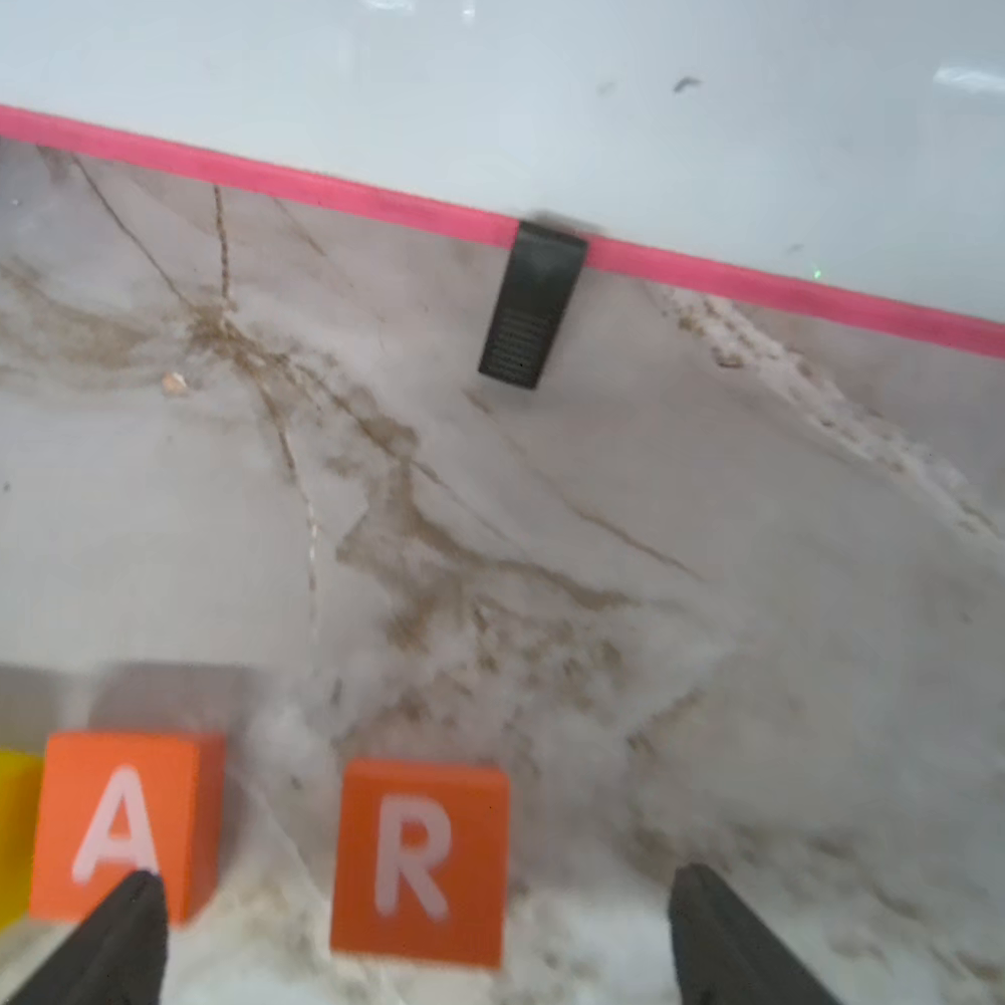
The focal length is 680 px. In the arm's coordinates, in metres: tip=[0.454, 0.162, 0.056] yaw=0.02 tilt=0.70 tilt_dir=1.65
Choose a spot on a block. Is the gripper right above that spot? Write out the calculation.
Block: pixel (425, 814)
Spot straight below the gripper: (432, 865)
Error right in the image ≈ -0.001 m
Error up in the image ≈ 0.008 m
Image right, in the arm's axes = (cos(yaw), sin(yaw)) = (cos(0.02), sin(0.02)) = (1.000, 0.020)
Image up, in the arm's axes = (-sin(yaw), cos(yaw)) = (-0.020, 1.000)
Move = error right * image right + error up * image up = -0.001 * (1.000, 0.020) + 0.008 * (-0.020, 1.000) = (-0.001, 0.008) m
Target = tip + move = (0.454, 0.162) + (-0.001, 0.008) = (0.453, 0.170) m
Distance to move = sqrt((-0.001)^2 + 0.008^2) = 0.008 m
Lined up (within 0.02 m)? 0.008 < 0.02, so yes
